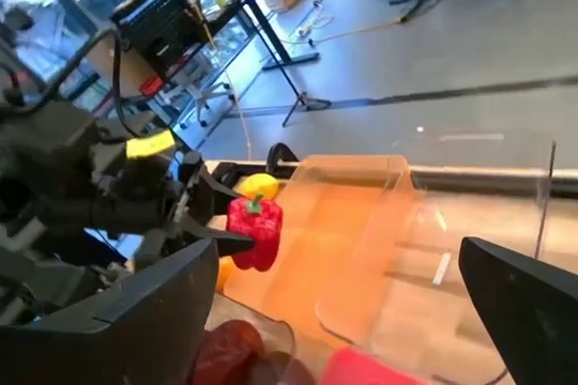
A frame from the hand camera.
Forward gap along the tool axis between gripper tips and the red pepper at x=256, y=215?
around 24.3 centimetres
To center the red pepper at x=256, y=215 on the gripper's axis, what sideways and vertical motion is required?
left: 7.3 centimetres; down: 9.6 centimetres
